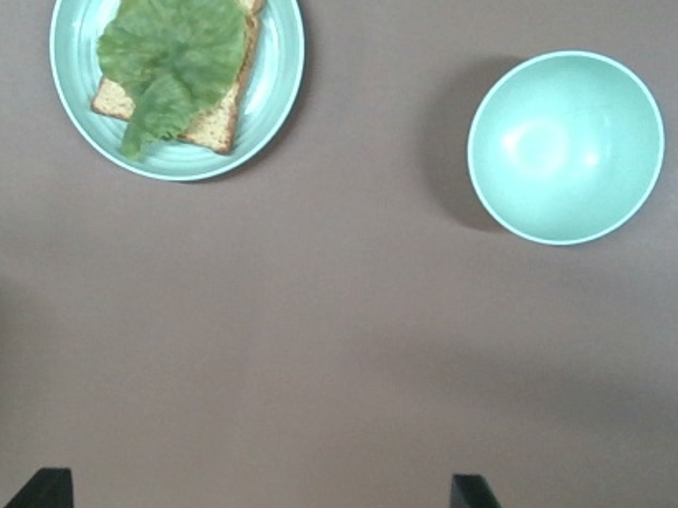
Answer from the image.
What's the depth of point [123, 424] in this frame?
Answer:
Looks like 22.0 inches.
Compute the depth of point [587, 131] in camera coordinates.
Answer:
19.6 inches, roughly.
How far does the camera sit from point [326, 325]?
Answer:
Its depth is about 21.2 inches.
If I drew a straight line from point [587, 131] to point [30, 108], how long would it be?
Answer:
Around 17.6 inches.
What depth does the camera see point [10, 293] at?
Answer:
Its depth is about 21.5 inches.
